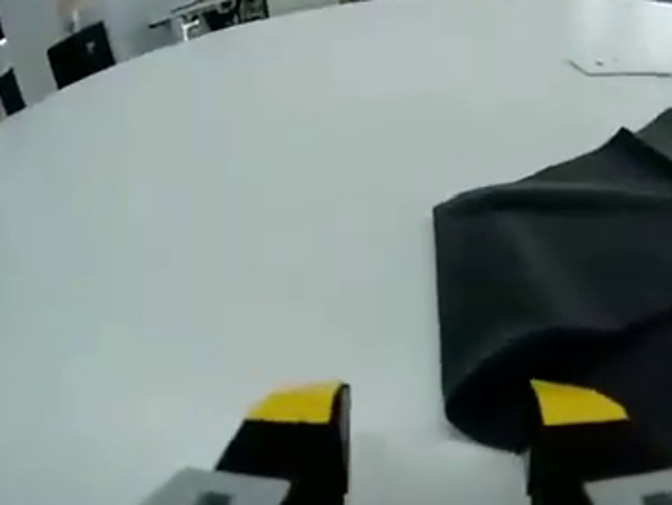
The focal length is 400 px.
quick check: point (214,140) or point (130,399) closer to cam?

Point (130,399)

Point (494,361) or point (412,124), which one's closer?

Point (494,361)

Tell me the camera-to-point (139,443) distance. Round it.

About 0.15 m

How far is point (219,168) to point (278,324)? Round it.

About 0.17 m

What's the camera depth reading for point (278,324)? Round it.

About 0.19 m

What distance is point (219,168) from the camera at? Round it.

About 0.31 m

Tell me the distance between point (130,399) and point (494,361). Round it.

About 0.17 m

